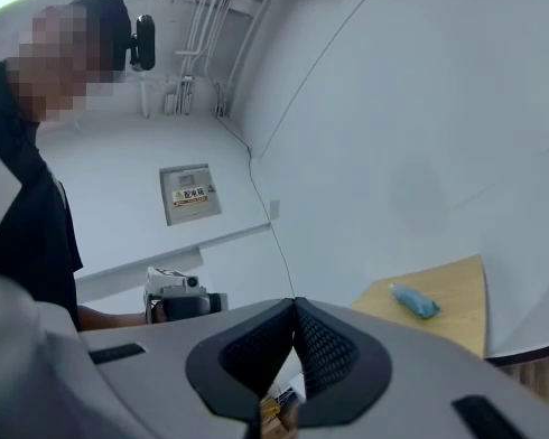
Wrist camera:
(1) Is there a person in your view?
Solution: Yes, on the left.
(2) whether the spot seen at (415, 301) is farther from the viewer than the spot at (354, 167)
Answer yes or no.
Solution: no
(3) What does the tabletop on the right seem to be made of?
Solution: Wood, or a wood-look board.
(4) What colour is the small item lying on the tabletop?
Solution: Light blue.
